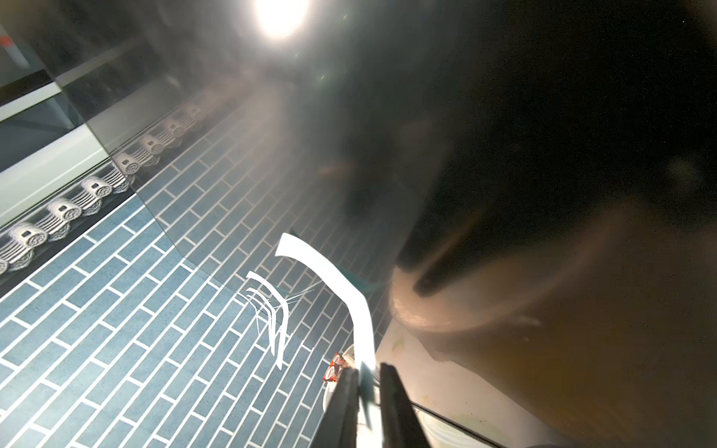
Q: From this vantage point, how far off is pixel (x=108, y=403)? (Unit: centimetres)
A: That's 56.4 cm.
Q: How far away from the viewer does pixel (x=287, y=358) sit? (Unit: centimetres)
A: It's roughly 76.5 cm from the lens.
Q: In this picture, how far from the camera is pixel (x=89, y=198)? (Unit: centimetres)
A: Its depth is about 64.8 cm.
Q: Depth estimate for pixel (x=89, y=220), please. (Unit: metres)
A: It's about 0.637 m away.
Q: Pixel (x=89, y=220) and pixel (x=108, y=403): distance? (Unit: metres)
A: Just about 0.411 m.
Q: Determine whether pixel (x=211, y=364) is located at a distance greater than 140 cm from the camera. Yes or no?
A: No
